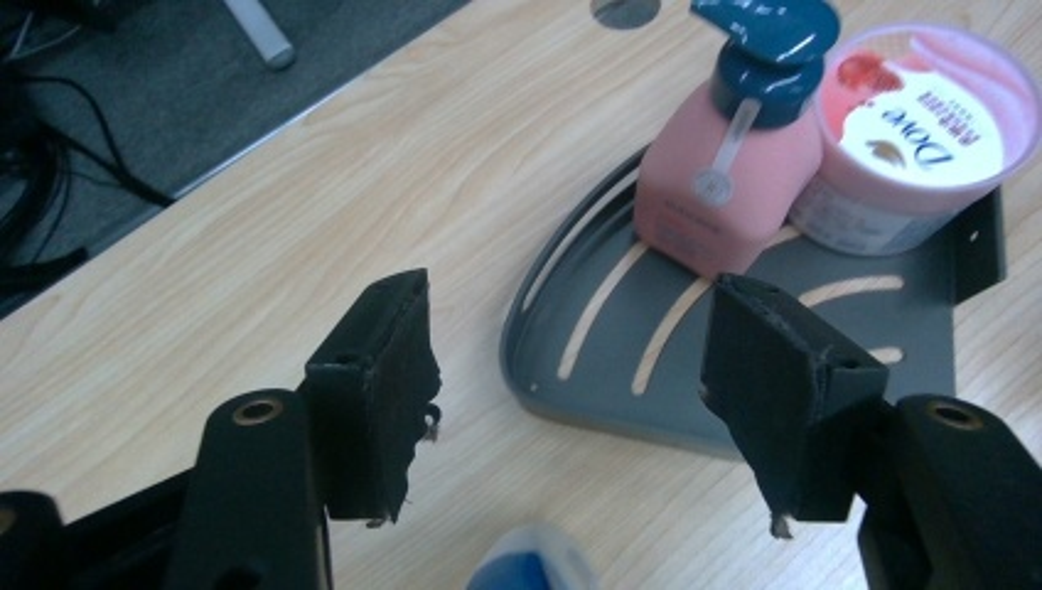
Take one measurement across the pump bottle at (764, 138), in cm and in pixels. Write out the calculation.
Actual size: about 6.4 cm
Edges: (676, 111), (819, 156)
Size in pixels = sqrt((819 - 676)^2 + (156 - 111)^2) = 150 px
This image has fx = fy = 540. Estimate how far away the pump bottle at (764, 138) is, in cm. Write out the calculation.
Distance = focal length * actual size / size in pixels = 540 * 6.4 / 150 = 23.0 cm
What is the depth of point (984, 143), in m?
0.234
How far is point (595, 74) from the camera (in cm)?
36.5
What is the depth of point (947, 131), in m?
0.238
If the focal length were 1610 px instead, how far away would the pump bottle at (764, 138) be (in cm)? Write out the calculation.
Distance = focal length * actual size / size in pixels = 1610 * 6.4 / 150 = 68.7 cm
